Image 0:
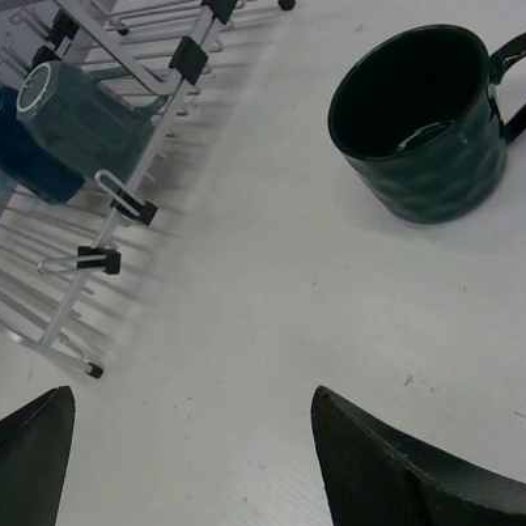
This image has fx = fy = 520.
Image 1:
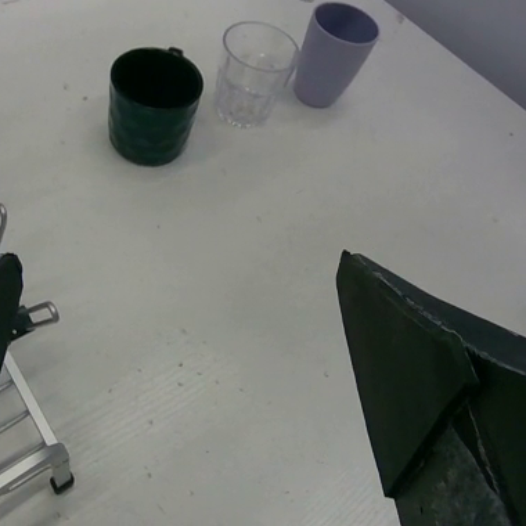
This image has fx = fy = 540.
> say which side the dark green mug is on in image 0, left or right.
right
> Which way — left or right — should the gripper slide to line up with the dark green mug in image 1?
left
